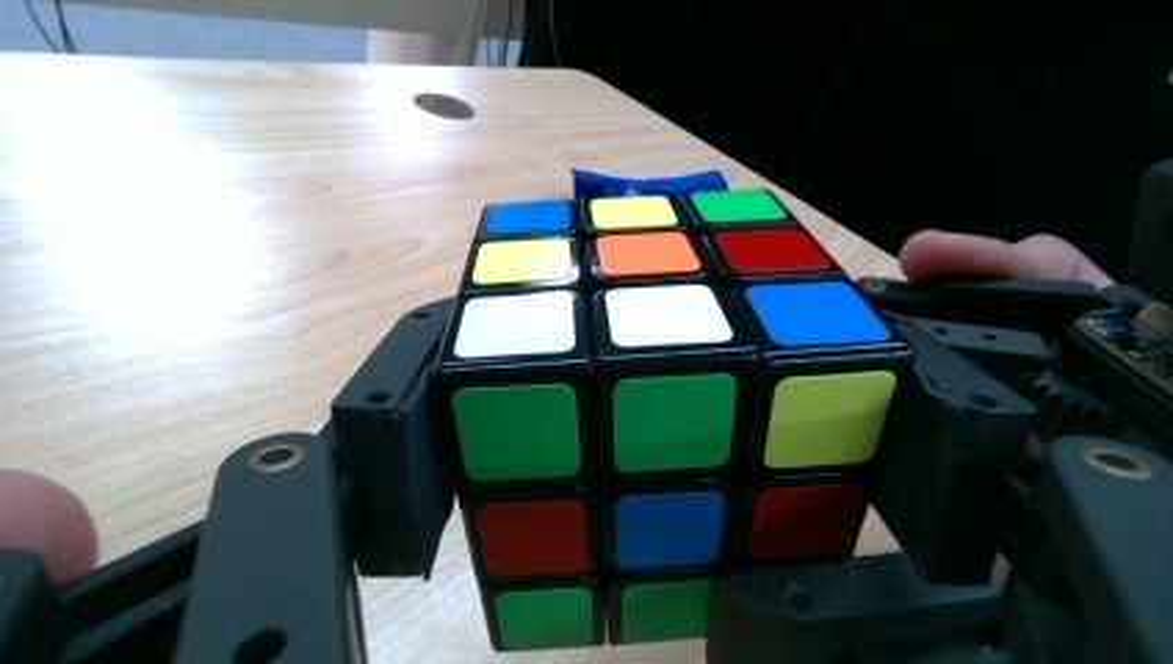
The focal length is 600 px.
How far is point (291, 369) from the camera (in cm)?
23.2
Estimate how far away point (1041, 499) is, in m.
0.062
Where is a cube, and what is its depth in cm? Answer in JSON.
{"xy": [651, 416], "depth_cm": 7.6}
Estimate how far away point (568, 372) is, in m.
0.073
